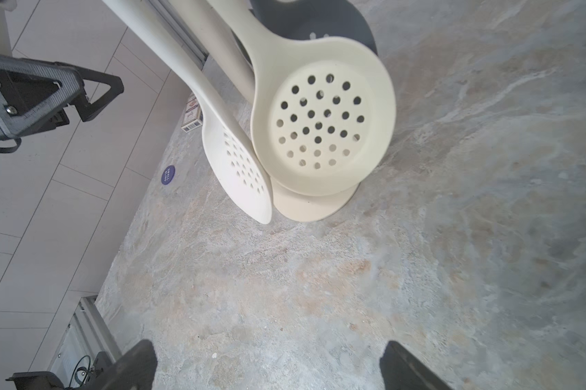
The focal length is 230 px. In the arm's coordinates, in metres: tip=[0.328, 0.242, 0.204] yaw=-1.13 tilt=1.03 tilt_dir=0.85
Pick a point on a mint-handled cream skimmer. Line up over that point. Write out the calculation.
Mint-handled cream skimmer: pixel (321, 121)
Where the gripper would land: (369, 343)
Error right in the picture ≈ 0.019 m (measured in the arm's xy plane; from this camera angle, the point appears left of the landing spot)
Error up in the picture ≈ 0.150 m
Picture right, in the arm's axes = (cos(yaw), sin(yaw)) = (cos(-1.13), sin(-1.13)) = (0.427, -0.904)
Picture up, in the arm's axes = (-sin(yaw), cos(yaw)) = (0.904, 0.427)
Move = error right × picture right + error up × picture up = 0.019 × (0.427, -0.904) + 0.150 × (0.904, 0.427) = (0.144, 0.047) m
New position = tip + move = (0.328, 0.242) + (0.144, 0.047) = (0.472, 0.289) m
Distance to move = √(0.144² + 0.047²) = 0.151 m
Lined up to begin with (within 0.02 m)? 0.151 ≥ 0.02, so no
